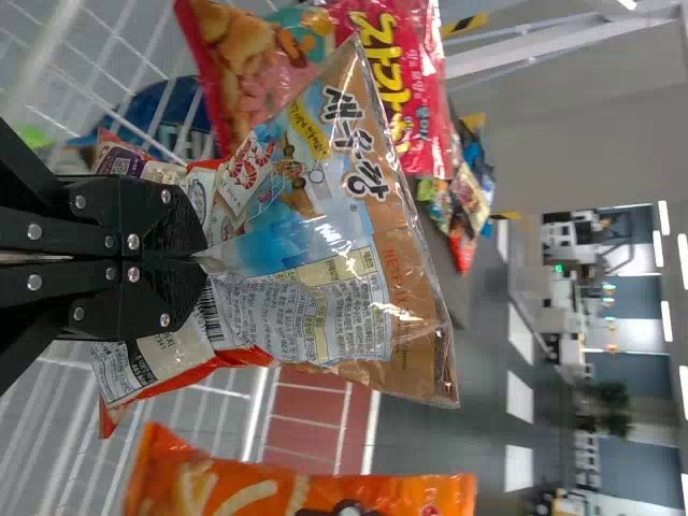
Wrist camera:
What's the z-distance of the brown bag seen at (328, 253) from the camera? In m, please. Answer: 0.133 meters
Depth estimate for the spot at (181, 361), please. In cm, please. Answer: 15.0 centimeters
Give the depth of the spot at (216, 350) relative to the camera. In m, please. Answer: 0.152 meters
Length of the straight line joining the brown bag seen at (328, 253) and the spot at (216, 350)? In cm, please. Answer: 5.7 centimeters
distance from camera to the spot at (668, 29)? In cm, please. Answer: 145.6 centimeters
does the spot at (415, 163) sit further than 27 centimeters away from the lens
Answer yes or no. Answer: yes
